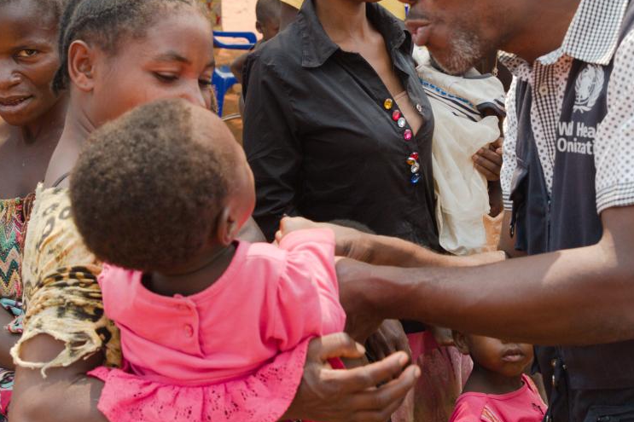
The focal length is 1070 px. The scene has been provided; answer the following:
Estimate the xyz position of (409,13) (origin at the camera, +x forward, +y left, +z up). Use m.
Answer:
(1.90, -0.17, 0.36)

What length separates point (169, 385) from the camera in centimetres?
171

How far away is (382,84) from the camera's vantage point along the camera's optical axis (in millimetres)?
2803

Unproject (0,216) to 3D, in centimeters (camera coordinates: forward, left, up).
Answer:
(230, 66, -1)

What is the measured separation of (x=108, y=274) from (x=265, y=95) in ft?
3.45

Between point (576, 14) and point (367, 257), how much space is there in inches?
23.5

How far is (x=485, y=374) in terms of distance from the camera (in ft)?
9.70

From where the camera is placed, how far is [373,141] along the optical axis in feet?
8.84

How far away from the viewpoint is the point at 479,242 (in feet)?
9.91

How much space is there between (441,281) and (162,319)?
0.43m

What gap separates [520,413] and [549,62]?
141 cm

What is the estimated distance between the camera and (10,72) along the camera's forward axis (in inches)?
94.6

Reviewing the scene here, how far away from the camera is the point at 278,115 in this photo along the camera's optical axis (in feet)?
8.83

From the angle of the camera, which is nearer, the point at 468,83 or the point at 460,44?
the point at 460,44

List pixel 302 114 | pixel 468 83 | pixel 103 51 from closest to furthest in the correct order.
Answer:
pixel 103 51 → pixel 302 114 → pixel 468 83

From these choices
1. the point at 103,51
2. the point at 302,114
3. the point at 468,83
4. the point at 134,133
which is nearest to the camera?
the point at 134,133

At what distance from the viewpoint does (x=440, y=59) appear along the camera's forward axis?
6.08ft

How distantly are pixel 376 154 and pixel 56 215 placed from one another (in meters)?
1.04

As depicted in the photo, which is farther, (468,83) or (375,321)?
(468,83)

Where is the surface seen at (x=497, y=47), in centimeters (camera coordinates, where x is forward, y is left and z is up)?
(181, -31, 28)

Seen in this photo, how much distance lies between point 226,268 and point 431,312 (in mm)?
332

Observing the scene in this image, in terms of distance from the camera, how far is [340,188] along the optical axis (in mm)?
2727
